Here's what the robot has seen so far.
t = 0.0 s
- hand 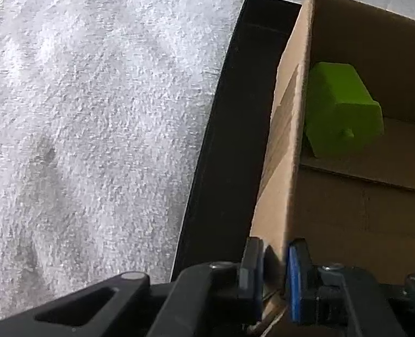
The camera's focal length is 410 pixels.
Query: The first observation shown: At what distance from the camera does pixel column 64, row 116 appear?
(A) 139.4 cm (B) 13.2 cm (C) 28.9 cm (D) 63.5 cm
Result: C
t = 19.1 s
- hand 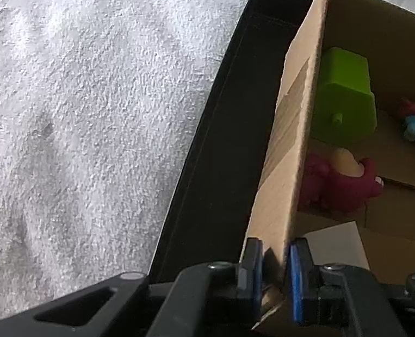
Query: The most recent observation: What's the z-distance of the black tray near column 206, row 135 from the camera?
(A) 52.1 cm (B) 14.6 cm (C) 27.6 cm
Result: C
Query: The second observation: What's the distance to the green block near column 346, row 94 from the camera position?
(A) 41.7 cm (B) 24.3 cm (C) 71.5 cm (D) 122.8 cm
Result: B
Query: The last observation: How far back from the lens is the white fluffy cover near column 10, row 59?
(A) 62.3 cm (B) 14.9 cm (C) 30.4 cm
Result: C
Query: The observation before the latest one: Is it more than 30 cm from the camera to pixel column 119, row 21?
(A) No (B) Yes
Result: B
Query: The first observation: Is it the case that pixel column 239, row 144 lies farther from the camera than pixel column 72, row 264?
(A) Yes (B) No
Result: A
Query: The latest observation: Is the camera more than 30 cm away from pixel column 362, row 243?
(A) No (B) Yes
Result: A
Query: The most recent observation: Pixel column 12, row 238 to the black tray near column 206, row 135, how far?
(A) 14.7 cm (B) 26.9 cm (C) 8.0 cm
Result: A
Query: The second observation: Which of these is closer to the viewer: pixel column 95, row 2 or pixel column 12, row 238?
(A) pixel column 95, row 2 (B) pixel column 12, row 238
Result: B
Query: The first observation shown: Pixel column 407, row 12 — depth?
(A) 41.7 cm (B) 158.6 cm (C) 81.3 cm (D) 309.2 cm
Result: A
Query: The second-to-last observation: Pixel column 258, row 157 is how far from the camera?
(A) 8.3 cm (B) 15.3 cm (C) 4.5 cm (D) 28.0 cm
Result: D
